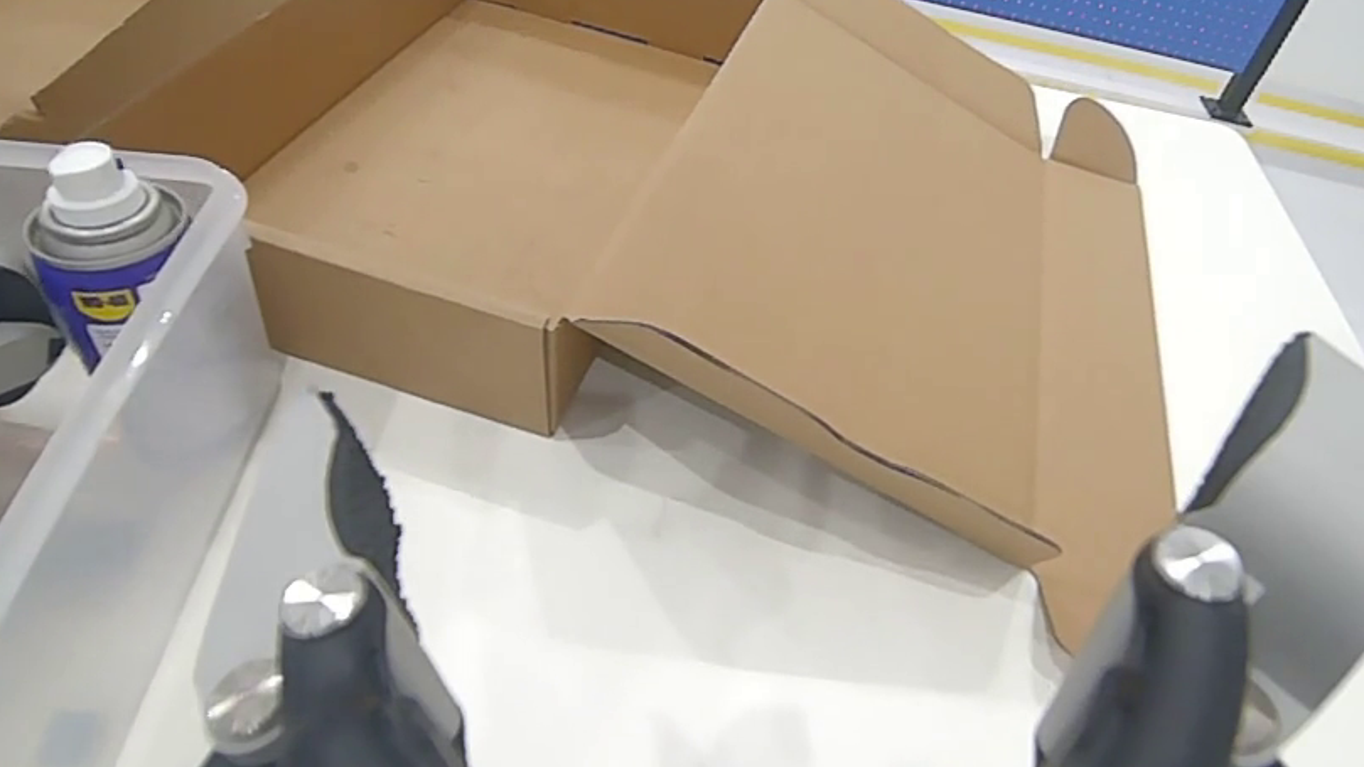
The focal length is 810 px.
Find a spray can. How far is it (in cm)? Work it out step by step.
Position in the image: (107, 231)
Edges: (32, 215), (145, 286)
Apparent size = sqrt((145 - 32)^2 + (286 - 215)^2) = 133 px
Physical size: about 3.6 cm
Depth = focal length * physical size / apparent size = 810 * 3.6 / 133 = 21.9 cm
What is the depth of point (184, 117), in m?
0.35
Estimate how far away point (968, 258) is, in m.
0.41
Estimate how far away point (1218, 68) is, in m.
2.29
